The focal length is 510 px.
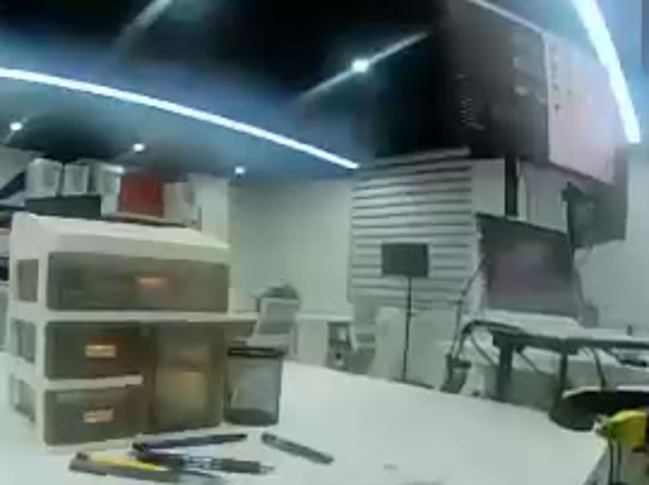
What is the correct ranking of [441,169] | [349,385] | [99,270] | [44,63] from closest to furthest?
[99,270] → [349,385] → [44,63] → [441,169]

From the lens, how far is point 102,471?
38.9 cm

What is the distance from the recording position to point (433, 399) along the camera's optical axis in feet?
3.077

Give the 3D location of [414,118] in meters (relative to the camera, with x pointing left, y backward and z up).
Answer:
(-0.892, -4.664, 1.165)

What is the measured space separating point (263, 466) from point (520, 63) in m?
1.021

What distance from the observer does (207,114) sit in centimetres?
445.3

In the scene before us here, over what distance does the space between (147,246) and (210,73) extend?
3.606 meters

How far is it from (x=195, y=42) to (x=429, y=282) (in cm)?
299.2

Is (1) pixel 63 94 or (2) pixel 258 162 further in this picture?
(2) pixel 258 162

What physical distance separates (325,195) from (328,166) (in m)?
0.328

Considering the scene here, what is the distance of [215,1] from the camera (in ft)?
9.296

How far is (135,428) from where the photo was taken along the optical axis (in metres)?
0.494

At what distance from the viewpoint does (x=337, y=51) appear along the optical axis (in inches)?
138.20

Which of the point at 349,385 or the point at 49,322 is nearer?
the point at 49,322

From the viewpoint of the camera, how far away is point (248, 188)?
20.158 feet

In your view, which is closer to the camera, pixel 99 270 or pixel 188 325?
pixel 99 270

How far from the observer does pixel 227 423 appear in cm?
63.3

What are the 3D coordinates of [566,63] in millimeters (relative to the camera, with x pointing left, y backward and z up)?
(-641, -1135, 465)

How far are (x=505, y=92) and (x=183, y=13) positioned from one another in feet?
8.300

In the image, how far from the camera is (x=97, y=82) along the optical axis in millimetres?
3632

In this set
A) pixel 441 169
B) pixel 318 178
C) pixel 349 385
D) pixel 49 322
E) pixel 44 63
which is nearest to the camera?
pixel 49 322

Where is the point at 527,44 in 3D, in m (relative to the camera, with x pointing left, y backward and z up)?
(-0.507, -1.075, 0.473)

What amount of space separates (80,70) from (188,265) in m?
3.654
